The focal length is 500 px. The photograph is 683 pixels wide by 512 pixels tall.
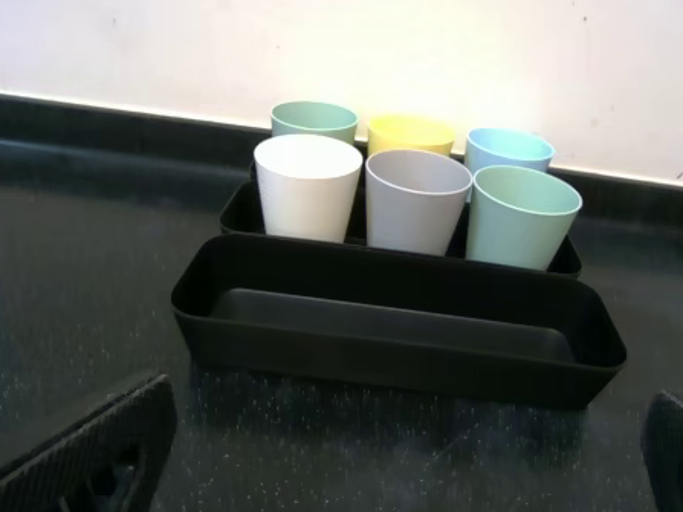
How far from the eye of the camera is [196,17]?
0.446 meters

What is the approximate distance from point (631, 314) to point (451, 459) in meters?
0.214

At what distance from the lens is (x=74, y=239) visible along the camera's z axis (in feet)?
1.304

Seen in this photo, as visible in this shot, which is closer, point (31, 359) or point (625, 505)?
point (625, 505)

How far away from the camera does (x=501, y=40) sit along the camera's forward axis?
425mm

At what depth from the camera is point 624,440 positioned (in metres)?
0.265

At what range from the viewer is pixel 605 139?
17.99 inches

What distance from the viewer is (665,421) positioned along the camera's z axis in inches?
3.03

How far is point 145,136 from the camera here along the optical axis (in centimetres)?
51.4

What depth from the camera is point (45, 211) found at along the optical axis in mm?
430

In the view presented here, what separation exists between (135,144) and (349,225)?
0.878 feet

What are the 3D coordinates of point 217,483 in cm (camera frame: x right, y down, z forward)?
(-5.7, 10.5, 23.3)

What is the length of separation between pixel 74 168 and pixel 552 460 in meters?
0.484

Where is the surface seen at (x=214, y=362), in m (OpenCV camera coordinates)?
(-0.071, 0.060, 0.286)

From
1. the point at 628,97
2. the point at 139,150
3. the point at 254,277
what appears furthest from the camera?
the point at 139,150

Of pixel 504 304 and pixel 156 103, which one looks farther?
pixel 156 103

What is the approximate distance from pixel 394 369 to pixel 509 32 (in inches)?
12.60

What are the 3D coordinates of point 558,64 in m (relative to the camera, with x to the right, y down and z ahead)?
(0.196, -0.172, 0.429)

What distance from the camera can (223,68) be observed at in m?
0.466

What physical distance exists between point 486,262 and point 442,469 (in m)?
0.136

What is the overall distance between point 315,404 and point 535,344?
15.4 cm

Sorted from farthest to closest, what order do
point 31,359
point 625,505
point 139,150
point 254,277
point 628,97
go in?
point 139,150
point 628,97
point 254,277
point 31,359
point 625,505

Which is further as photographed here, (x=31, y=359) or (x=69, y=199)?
(x=69, y=199)
